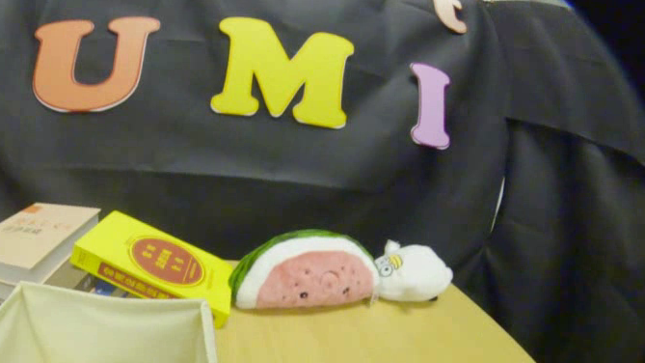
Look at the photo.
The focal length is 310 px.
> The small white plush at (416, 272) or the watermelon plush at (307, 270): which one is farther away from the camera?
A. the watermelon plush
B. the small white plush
B
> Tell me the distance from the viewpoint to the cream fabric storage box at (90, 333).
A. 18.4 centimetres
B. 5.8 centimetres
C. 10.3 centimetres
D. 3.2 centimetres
A
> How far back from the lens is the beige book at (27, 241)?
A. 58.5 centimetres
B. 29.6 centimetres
B
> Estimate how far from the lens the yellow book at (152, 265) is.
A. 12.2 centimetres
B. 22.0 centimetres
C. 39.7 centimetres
C
